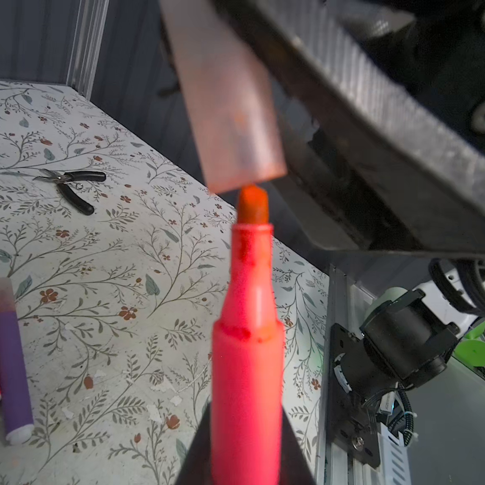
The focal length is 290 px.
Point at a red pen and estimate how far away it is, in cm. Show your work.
Location: (257, 404)
Endpoints: (212, 346), (283, 348)
Size in pixels = sqrt((283 - 212)^2 + (348 - 346)^2) = 71 px
Real size ≈ 1.4 cm
Depth = focal length * real size / size in pixels = 290 * 1.4 / 71 = 5.7 cm
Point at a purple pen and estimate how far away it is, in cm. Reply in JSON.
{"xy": [17, 409], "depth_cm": 19.6}
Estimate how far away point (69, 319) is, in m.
0.27
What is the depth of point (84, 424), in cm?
22.2
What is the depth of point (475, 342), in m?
0.68
